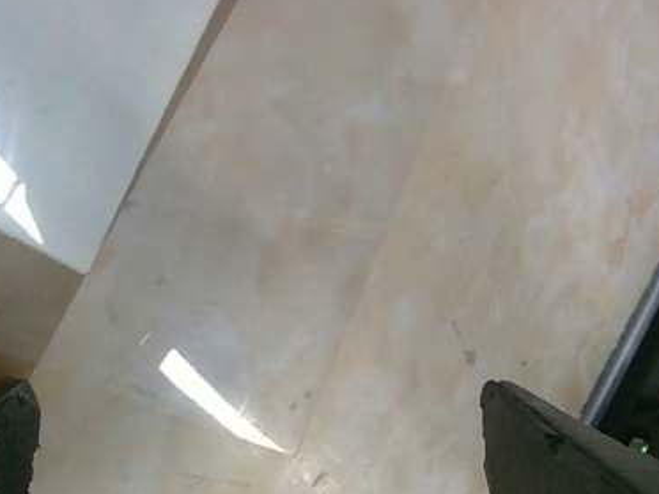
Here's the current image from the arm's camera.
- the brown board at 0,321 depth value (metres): 0.140
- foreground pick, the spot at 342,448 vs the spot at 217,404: spot at 217,404
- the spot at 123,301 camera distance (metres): 0.159
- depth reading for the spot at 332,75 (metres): 0.196
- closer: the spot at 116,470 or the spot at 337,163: spot at 116,470
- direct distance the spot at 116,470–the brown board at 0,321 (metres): 0.045
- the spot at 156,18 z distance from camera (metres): 0.157
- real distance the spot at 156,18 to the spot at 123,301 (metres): 0.059
